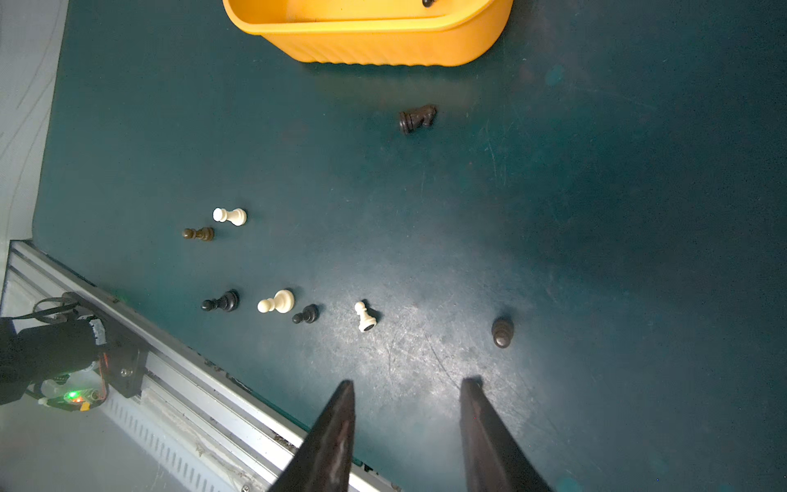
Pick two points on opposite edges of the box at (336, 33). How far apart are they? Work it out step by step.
Actual size ≈ 20.4 cm
Edges: (246, 33), (501, 33)
Size in the image = 501 - 246 = 255 px
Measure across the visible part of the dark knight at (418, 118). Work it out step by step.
Actual size ≈ 3.2 cm
Edges: (399, 124), (436, 114)
Size in the image = √((436 - 399)² + (124 - 114)²) = 38 px
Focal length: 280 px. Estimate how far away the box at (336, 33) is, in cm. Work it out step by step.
Distance from the camera = focal length · actual size / size in the image = 280 · 20.4 / 255 = 22.4 cm
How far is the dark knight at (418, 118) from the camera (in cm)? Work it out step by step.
Distance from the camera = focal length · actual size / size in the image = 280 · 3.2 / 38 = 23.6 cm
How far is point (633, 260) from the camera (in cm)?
19.0
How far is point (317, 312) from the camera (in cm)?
27.5
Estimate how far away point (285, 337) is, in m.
0.288
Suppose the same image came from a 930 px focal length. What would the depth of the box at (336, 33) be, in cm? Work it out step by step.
Distance from the camera = focal length · actual size / size in the image = 930 · 20.4 / 255 = 74.4 cm
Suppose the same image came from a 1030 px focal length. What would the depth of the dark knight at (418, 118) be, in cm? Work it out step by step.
Distance from the camera = focal length · actual size / size in the image = 1030 · 3.2 / 38 = 86.7 cm
